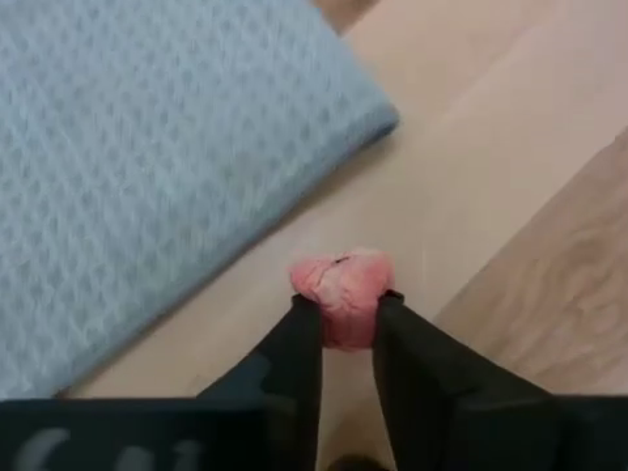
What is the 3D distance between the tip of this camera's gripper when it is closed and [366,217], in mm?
32

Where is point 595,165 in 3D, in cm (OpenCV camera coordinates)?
(8.2, -2.0, 12.5)

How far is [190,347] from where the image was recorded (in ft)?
0.407

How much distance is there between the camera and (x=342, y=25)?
0.140m

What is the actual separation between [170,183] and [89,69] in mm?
49

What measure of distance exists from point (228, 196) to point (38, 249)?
6.0 cm

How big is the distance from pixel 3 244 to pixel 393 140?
12.3 cm

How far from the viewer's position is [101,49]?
0.135 m

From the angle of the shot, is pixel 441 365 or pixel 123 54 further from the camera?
pixel 123 54

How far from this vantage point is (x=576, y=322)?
0.117m

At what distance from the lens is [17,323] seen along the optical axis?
121 millimetres

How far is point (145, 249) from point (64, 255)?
2.5 cm

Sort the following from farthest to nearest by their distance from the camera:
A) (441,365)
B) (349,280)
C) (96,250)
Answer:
(96,250) > (349,280) > (441,365)

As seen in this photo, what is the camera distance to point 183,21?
13.5 cm

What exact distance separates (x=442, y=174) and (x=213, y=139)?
69 millimetres

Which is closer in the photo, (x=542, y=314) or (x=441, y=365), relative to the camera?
(x=441, y=365)

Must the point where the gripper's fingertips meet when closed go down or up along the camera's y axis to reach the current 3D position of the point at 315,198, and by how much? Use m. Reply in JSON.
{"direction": "up", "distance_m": 0.031}

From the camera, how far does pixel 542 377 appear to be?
11.5cm

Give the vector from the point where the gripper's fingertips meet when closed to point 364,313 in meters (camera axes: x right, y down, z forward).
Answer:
(0.004, -0.002, -0.008)

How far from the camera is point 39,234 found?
0.125 metres

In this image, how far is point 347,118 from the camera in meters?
0.125

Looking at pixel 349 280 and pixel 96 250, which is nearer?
pixel 349 280

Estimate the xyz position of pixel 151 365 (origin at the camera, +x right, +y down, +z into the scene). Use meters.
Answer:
(-0.048, 0.039, 0.124)

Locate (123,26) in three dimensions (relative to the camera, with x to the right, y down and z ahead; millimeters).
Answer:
(-62, -68, 136)

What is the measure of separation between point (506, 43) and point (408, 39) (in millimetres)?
30

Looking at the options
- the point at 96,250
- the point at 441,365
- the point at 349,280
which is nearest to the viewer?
the point at 441,365

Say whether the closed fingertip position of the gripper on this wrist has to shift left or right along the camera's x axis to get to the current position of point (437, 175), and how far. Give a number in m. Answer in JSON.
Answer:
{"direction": "right", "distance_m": 0.029}
